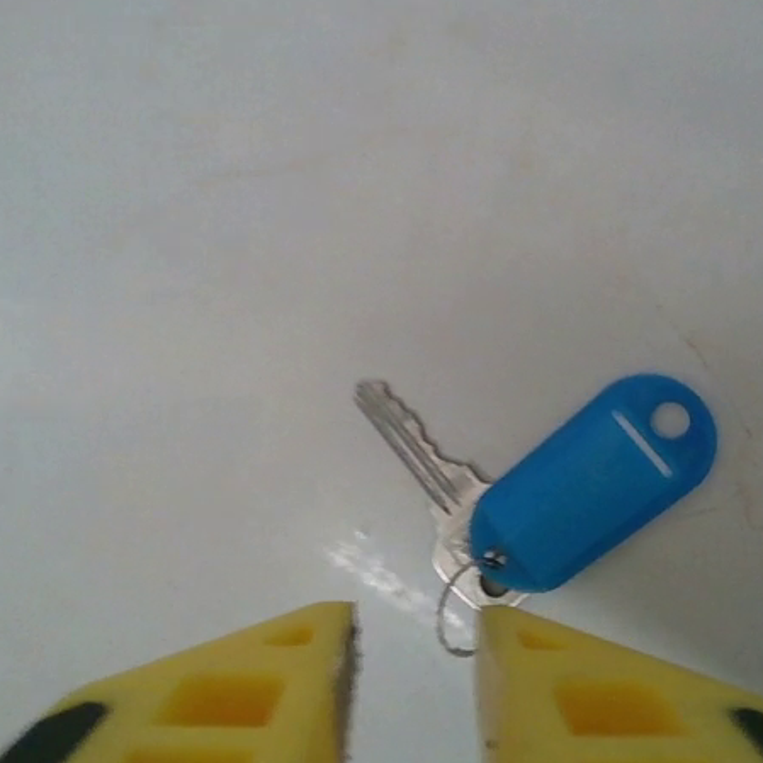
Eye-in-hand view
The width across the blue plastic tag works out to 21 millimetres.
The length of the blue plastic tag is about 44 millimetres.
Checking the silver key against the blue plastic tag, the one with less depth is the blue plastic tag.
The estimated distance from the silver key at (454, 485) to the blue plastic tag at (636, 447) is 37 millimetres.
